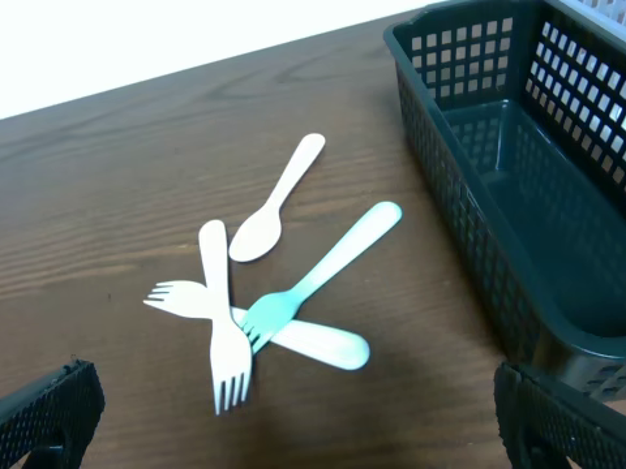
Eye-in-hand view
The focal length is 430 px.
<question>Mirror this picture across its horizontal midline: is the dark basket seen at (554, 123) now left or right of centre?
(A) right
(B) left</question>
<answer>A</answer>
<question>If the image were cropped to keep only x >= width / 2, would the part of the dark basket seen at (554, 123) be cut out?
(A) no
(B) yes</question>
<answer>A</answer>
